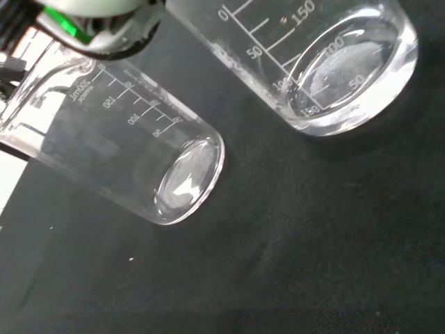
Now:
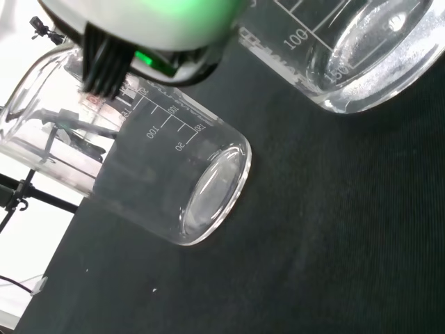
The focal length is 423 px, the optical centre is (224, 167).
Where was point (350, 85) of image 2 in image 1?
[319, 118]
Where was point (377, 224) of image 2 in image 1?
[328, 237]
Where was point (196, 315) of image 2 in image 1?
[174, 287]
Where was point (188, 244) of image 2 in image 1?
[164, 224]
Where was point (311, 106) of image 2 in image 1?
[280, 118]
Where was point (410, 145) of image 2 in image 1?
[358, 178]
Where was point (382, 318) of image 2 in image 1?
[328, 309]
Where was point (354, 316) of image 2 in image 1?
[307, 305]
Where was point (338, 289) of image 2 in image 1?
[297, 283]
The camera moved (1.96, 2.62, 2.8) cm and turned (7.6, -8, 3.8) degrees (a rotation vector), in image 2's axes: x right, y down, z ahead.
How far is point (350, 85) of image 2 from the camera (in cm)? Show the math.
Match in image 1: (319, 118)
Lens distortion: small
Without the rotation = (319, 118) rotated by (-7.6, 8, -3.8) degrees = (381, 165)
Shift in y = 165 - 85 = 80 px
Pixels from centre = 165 - 167 = -2 px
Depth = (focal length * move down - pixels from centre * move ahead) / shift = (423 * 2.62 - (-2) * 2.8) / 80 = (1108.26 - (-5.6)) / 80 = 1113.86 / 80 = 13.9 cm
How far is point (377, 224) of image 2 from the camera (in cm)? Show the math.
Match in image 1: (328, 237)
Lens distortion: small
Without the rotation = (328, 237) rotated by (-7.6, 8, -3.8) degrees = (405, 291)
Shift in y = 291 - 224 = 67 px
Pixels from centre = 291 - 167 = 124 px
Depth = (focal length * move down - pixels from centre * move ahead) / shift = (423 * 2.62 - 124 * 2.8) / 67 = (1108.26 - 347.2) / 67 = 761.06 / 67 = 11.4 cm
